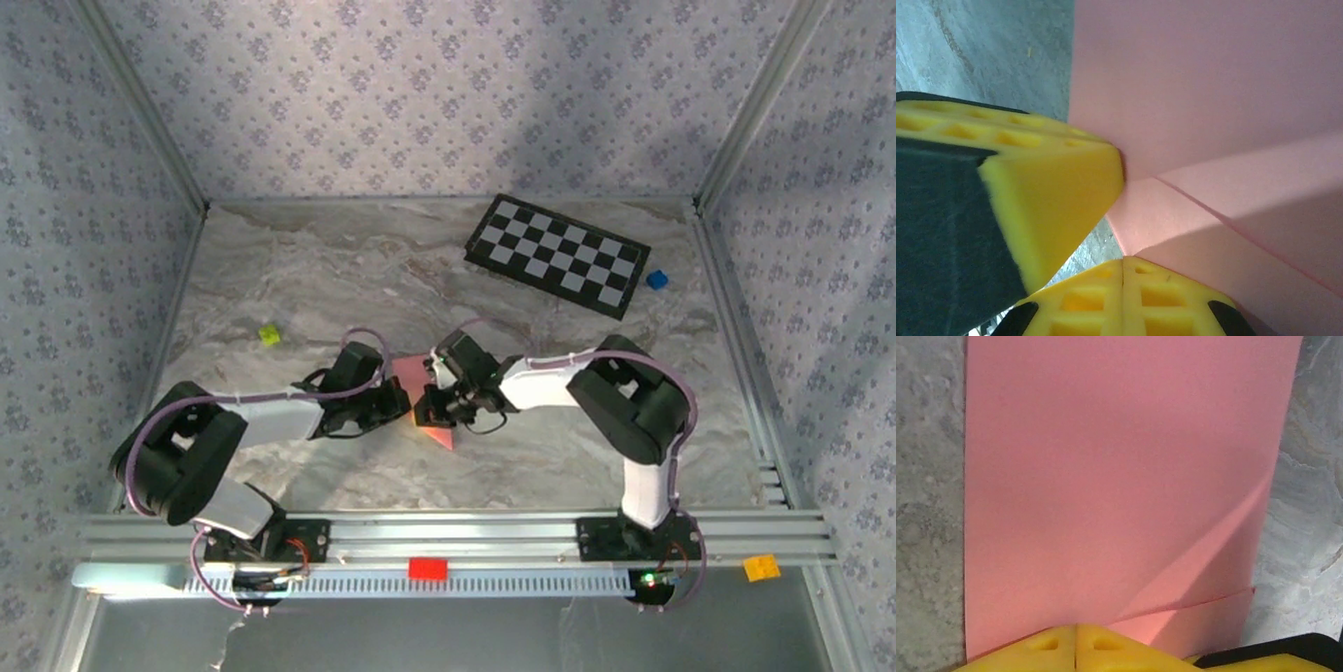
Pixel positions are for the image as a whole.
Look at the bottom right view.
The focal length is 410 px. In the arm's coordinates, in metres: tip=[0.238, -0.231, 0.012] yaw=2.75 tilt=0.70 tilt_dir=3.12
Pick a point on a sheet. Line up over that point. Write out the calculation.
Sheet: pixel (1123, 433)
Going straight down, the gripper lands at: (1068, 645)
Offset right in the picture ≈ 0.015 m
Offset up in the picture ≈ 0.048 m
Picture right, in the arm's axes = (cos(yaw), sin(yaw)) = (cos(2.75), sin(2.75)) = (-0.924, 0.382)
Picture up, in the arm's axes = (-sin(yaw), cos(yaw)) = (-0.382, -0.924)
Move = offset right × picture right + offset up × picture up = 0.015 × (-0.924, 0.382) + 0.048 × (-0.382, -0.924) = (-0.032, -0.039) m
Target = tip + move = (0.238, -0.231) + (-0.032, -0.039) = (0.206, -0.270) m
Length of the move = √((-0.032)² + (-0.039)²) = 0.050 m
Already lined up (within 0.02 m)? 0.050 ≥ 0.02, so no
